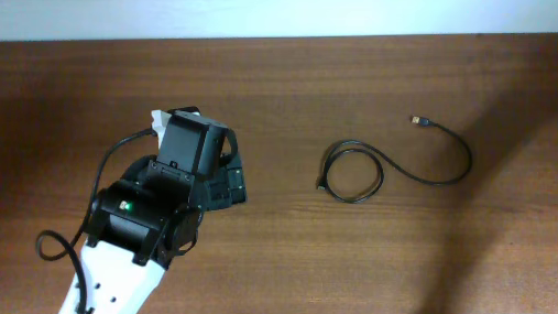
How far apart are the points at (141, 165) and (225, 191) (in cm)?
11.0
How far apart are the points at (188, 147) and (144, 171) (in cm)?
15.0
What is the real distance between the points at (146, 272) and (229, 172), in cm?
23.4
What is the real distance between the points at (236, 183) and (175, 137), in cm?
16.9
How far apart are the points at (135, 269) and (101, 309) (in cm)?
4.2
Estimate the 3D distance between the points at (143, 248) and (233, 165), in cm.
23.7
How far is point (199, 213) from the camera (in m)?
0.50
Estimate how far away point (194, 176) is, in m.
0.49
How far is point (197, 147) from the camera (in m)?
0.49
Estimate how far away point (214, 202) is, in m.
0.63
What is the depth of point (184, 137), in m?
0.49
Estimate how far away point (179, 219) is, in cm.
45.5
